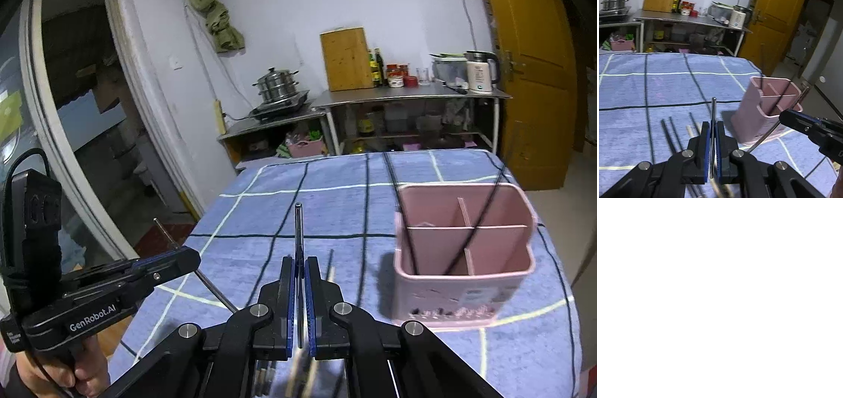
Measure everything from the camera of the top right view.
| camera-to-bench seen at x=621, y=91 distance (cm) | 32.8 |
| the spot at pixel x=801, y=54 distance to camera (cm) | 346.4 |
| the spot at pixel x=736, y=88 camera distance (cm) | 51.0 |
| more distant: the spot at pixel x=669, y=120 or the spot at pixel x=725, y=191 | spot at pixel x=669, y=120 |
| the spot at pixel x=801, y=54 → the bench seen at x=621, y=91 length (cm) | 427.9 |
